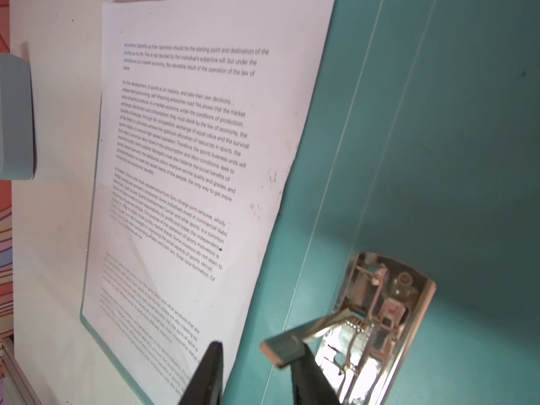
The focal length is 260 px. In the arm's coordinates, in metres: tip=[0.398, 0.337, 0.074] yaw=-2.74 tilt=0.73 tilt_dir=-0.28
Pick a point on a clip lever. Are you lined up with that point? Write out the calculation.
Clip lever: pixel (310, 333)
Going straight down, the gripper lands at: (310, 303)
Gap right in the picture ~ 0.016 m
Gap up in the picture ~ 0.005 m, ignoring height (the point only appears below the landing spot because of the viewpoint)
Picture right, in the arm's axes = (cos(yaw), sin(yaw)) = (cos(-2.74), sin(-2.74)) = (-0.920, -0.391)
Picture up, in the arm's axes = (-sin(yaw), cos(yaw)) = (0.391, -0.920)
Move = gap right * picture right + gap up * picture up = 0.016 * (-0.920, -0.391) + 0.005 * (0.391, -0.920) = (-0.013, -0.011) m
New position = tip + move = (0.398, 0.337) + (-0.013, -0.011) = (0.385, 0.326) m
Distance to move = sqrt((-0.013)**2 + (-0.011)**2) = 0.017 m
Lined up (within 0.02 m)? 0.017 < 0.02, so yes
